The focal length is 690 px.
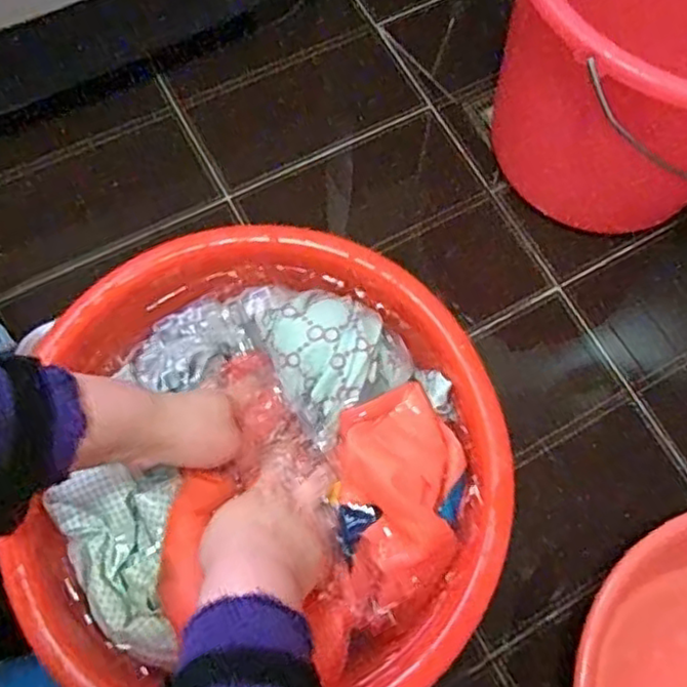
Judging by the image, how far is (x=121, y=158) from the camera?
0.920m

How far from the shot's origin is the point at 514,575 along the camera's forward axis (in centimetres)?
76.0

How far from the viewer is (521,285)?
841 mm

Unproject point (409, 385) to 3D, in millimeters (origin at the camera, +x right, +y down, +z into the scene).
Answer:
(51, 31, 524)

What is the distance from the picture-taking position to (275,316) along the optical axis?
0.529 m

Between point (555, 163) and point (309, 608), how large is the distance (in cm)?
60.3

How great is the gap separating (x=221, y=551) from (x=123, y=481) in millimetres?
114

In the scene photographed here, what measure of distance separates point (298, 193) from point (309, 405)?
0.434 meters

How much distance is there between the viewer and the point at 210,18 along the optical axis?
0.870 m

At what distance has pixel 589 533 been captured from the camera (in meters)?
0.753

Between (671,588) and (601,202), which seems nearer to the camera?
(671,588)

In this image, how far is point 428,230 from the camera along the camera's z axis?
34.18 inches

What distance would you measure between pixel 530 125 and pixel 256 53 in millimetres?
372

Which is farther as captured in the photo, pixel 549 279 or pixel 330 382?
pixel 549 279

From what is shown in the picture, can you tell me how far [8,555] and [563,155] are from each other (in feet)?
2.309

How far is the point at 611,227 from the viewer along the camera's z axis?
0.850 meters

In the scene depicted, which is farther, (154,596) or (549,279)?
(549,279)

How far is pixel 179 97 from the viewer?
90.5 cm

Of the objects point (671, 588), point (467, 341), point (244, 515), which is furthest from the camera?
point (671, 588)

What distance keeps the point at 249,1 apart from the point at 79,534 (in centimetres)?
69.0

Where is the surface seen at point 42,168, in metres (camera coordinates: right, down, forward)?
(-0.386, -0.226, 0.894)

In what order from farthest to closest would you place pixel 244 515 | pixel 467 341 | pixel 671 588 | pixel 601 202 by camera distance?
pixel 601 202 > pixel 671 588 > pixel 467 341 > pixel 244 515

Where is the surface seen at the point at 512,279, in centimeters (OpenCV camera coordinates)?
(21.1, -8.0, 84.5)
